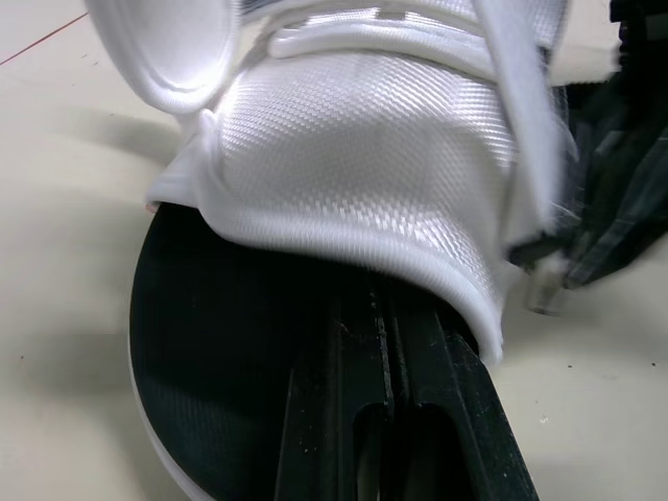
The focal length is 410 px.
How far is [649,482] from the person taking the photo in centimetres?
8.4

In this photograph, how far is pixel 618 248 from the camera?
82 mm

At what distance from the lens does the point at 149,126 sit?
17.9cm

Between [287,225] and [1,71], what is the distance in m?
0.23

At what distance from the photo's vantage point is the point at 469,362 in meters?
0.06

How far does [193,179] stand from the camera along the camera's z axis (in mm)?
81

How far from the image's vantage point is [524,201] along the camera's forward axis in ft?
0.23

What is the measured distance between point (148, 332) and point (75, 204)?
0.295ft

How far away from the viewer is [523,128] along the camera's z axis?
6.8 centimetres

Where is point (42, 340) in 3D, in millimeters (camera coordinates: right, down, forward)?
(-85, 26, 117)

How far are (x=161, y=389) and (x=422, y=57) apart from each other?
0.08 m

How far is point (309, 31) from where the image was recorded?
0.08 meters

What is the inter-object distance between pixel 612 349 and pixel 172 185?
0.376 ft

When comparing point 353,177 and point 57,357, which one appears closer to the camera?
point 353,177

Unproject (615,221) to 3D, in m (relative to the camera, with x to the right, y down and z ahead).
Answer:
(0.056, -0.006, 0.082)

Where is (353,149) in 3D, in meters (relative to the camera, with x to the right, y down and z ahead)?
(0.003, -0.017, 0.070)

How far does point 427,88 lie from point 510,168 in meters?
0.02

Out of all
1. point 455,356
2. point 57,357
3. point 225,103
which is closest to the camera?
point 455,356

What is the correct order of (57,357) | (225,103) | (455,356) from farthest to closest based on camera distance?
(57,357) → (225,103) → (455,356)

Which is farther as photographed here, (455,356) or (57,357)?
(57,357)

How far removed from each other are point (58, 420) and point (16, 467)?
0.01 metres

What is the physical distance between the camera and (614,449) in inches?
3.46

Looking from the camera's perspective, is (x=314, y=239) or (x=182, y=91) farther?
(x=182, y=91)
